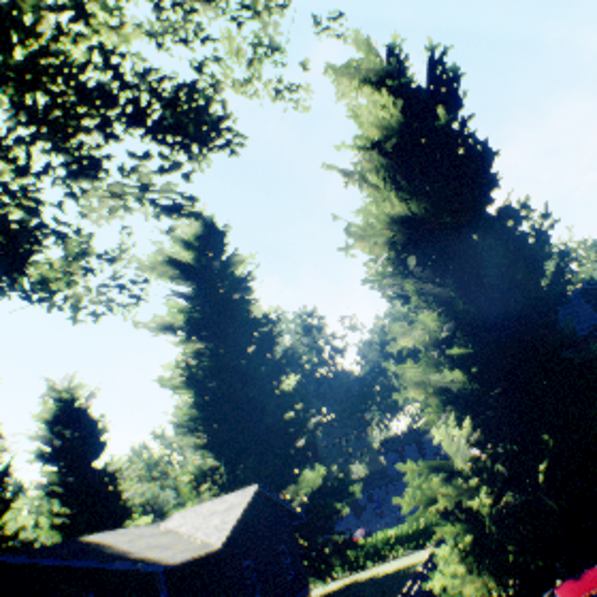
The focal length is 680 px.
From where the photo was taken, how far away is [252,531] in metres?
32.8

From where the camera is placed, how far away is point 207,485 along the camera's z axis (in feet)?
137

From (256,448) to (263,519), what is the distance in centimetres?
790

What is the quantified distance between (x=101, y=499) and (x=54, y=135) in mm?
40937

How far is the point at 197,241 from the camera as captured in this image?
4599cm

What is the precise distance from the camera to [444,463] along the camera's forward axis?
1592 centimetres

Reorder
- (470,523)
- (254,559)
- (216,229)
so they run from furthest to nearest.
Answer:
(216,229) → (254,559) → (470,523)

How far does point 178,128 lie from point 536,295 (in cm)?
938

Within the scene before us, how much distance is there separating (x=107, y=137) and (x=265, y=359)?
3861cm

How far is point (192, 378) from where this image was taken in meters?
41.7

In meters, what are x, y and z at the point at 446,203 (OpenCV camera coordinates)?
(3.68, -2.31, 16.28)

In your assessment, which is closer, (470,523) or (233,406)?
(470,523)

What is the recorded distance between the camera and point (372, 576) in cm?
4060

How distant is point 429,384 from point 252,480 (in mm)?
23584

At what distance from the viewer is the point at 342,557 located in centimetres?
4142

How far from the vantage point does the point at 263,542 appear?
3353 centimetres

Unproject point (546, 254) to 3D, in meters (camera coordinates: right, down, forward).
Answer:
(6.74, -1.17, 17.50)

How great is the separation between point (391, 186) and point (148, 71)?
34.2 feet

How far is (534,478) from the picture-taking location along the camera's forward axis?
14.7m

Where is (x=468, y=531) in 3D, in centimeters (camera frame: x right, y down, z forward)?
(395, 538, 1522)

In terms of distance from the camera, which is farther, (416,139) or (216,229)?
(216,229)

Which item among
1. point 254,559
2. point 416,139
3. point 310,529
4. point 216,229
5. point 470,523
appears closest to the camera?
point 470,523
